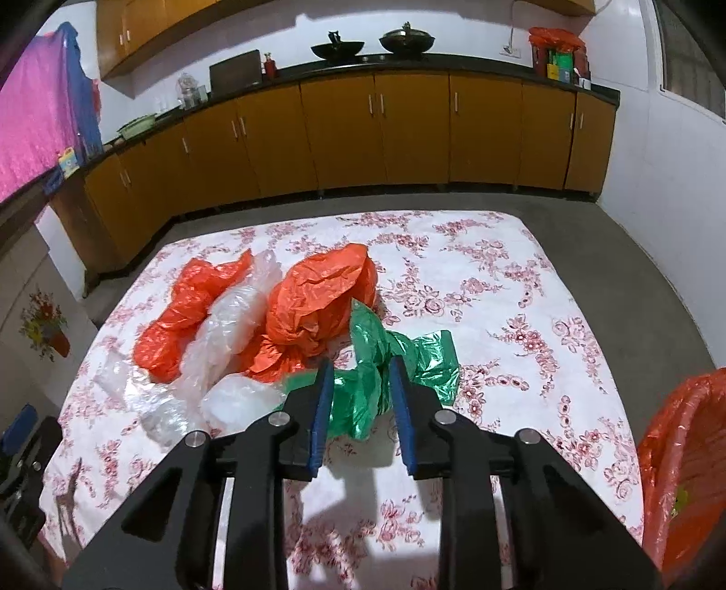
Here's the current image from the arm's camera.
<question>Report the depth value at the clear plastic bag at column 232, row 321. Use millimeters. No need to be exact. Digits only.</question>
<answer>169</answer>
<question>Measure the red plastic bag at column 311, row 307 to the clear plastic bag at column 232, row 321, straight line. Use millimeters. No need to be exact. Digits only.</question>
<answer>54</answer>
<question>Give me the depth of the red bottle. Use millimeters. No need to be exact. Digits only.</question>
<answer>1345</answer>
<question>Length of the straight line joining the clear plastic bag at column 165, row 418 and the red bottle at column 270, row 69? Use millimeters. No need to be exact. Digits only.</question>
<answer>2062</answer>
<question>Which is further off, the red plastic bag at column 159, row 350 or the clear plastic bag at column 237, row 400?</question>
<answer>red plastic bag</answer>
